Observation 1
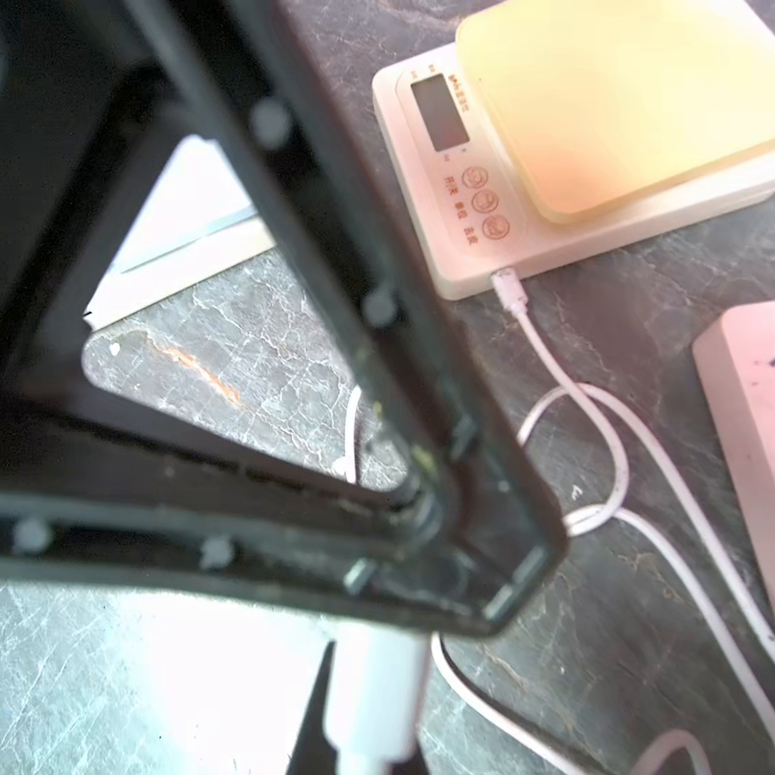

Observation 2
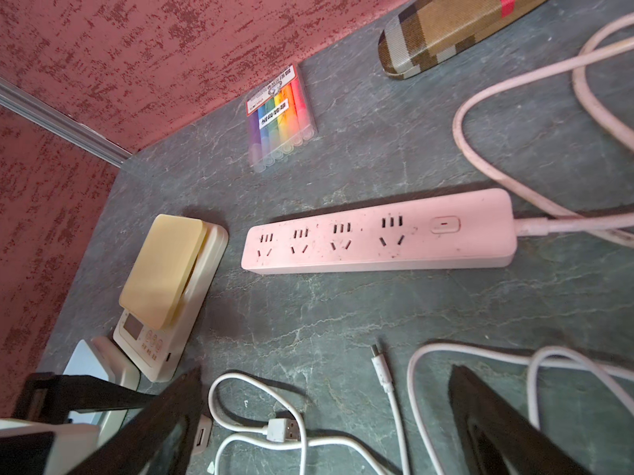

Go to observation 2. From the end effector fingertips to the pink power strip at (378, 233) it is 12.7 centimeters.
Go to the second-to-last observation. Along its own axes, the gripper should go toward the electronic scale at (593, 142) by 11.1 centimeters to the right and 9.3 centimeters up.
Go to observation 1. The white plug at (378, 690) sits 3.3 centimeters from the gripper's fingertips.
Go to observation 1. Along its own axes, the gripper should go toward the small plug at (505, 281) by 7.3 centimeters to the right and 4.0 centimeters up.
